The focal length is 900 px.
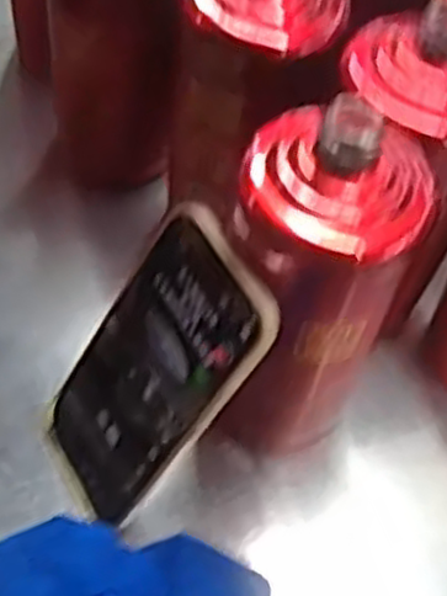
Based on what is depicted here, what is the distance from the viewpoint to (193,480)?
18.48 inches

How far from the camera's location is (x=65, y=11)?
0.497 meters

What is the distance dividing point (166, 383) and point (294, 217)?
0.098 meters

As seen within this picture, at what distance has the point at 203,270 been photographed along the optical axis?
1.243 ft

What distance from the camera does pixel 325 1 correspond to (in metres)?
0.436

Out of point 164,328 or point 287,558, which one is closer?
point 164,328

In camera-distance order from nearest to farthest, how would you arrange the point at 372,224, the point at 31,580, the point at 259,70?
the point at 372,224
the point at 31,580
the point at 259,70

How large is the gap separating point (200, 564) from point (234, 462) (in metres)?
0.068

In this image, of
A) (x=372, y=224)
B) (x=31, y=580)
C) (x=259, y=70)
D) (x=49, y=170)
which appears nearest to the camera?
(x=372, y=224)

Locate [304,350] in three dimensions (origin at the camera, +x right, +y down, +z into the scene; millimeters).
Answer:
(36, 23, 398)

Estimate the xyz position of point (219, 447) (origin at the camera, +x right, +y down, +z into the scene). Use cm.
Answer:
(-0.2, 8.0, 47.7)

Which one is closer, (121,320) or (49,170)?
(121,320)

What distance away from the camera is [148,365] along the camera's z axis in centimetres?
40.6

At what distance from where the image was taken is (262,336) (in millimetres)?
361

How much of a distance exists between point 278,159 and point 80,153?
0.237m

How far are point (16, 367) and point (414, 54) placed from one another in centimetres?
26.4

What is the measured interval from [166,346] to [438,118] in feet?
0.517

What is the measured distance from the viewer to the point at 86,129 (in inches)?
22.06

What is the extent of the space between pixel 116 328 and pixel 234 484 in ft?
0.365

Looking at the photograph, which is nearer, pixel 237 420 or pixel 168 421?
pixel 168 421

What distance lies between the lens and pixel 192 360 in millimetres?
387

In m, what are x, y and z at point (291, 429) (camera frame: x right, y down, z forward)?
(0.035, 0.068, 0.466)

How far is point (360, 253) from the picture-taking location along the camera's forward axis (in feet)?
1.160
